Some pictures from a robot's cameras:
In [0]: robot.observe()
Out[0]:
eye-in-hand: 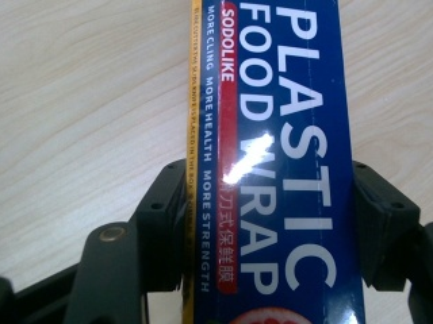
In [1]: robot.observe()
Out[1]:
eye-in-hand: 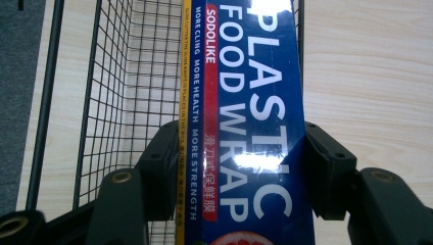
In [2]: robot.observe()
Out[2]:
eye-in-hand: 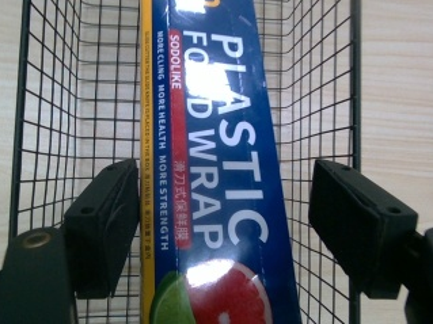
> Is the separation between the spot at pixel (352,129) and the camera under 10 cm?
no
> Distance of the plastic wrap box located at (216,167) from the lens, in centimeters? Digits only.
8.9
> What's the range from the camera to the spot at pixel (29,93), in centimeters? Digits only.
18.3
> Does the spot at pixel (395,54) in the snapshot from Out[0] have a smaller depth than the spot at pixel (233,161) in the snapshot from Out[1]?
no
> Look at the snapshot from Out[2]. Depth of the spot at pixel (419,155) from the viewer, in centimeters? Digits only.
23.4
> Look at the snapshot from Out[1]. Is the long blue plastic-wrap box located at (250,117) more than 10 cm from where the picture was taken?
no
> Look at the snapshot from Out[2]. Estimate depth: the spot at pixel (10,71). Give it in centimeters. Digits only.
18.2
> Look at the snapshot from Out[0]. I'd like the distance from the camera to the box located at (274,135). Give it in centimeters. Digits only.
8.8
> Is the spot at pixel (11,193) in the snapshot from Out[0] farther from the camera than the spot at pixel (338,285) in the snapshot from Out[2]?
no
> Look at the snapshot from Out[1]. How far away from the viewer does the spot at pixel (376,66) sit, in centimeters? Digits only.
25.8
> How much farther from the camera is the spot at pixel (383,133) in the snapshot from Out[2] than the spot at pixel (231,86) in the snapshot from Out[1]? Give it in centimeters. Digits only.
14.2
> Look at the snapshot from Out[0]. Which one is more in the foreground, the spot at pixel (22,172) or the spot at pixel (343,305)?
spot at pixel (343,305)
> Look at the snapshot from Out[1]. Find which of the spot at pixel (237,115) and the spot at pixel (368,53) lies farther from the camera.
spot at pixel (368,53)
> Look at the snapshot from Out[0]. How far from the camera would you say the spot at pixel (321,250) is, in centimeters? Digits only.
8.1
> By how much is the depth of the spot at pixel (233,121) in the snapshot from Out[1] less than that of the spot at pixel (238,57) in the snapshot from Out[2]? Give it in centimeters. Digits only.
2.9
